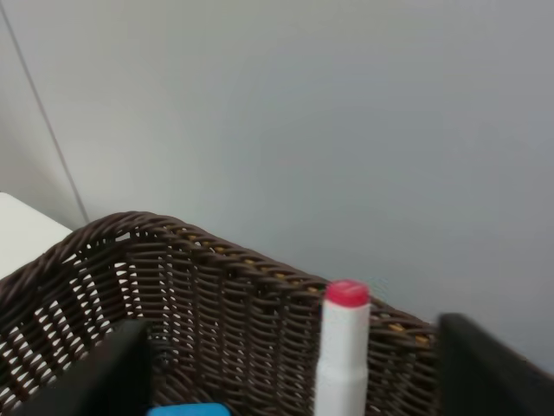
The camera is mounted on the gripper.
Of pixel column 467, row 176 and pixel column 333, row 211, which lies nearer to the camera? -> pixel column 467, row 176
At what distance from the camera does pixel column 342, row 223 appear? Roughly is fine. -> ~370 millimeters
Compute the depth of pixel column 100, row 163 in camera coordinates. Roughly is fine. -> ~519 millimeters
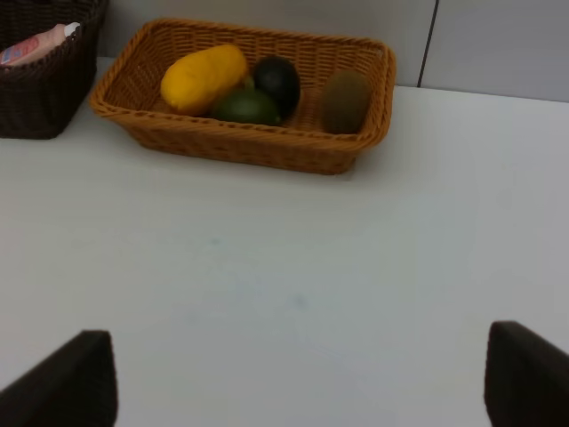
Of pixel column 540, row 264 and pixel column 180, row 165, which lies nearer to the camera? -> pixel column 540, row 264
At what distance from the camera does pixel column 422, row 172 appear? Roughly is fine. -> ~559 millimeters
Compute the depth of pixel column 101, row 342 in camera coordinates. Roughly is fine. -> ~118 millimeters
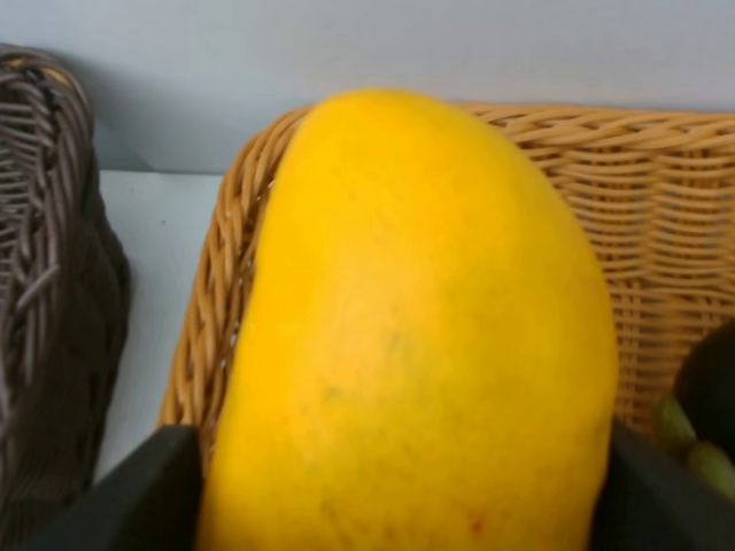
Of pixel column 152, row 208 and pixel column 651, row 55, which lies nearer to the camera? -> pixel column 651, row 55
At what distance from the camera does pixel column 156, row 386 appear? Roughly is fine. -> ~311 millimeters
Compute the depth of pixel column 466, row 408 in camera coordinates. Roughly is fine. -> ~82 millimeters
